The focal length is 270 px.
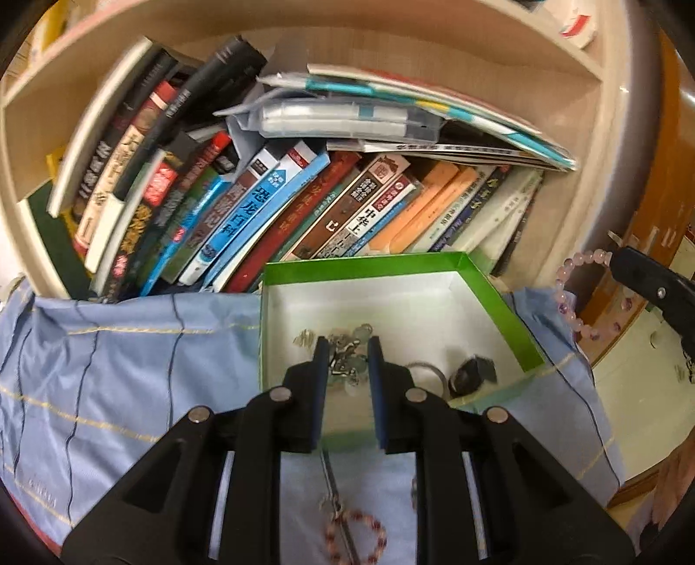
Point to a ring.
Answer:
[429, 367]

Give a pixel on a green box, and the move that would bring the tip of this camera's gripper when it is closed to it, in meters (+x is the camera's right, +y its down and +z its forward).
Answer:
(498, 300), offset (0.188, -0.004, 0.163)

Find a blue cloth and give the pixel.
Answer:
(109,368)

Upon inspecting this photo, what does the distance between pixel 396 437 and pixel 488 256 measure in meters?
0.400

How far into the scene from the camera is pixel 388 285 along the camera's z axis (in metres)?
0.365

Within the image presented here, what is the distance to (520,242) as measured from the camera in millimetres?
389

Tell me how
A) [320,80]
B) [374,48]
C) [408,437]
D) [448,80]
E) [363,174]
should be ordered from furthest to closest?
[448,80] > [374,48] > [363,174] > [320,80] > [408,437]

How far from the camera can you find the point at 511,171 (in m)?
0.289

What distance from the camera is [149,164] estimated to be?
0.196 meters

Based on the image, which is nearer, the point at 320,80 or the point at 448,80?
the point at 320,80

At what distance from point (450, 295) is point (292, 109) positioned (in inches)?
13.16

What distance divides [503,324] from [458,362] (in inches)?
2.87

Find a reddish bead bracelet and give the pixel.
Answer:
(355,536)

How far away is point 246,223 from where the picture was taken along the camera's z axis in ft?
0.970

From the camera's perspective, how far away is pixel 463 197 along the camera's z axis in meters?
0.322

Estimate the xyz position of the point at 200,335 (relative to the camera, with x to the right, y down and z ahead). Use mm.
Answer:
(-188, 76, 298)

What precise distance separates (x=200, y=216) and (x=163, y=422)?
0.231 meters

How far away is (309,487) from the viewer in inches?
7.22

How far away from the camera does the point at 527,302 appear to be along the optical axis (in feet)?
1.198

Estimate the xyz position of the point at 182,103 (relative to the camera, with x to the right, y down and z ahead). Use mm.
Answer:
(-154, -162, 175)

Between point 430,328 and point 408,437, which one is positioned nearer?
point 408,437
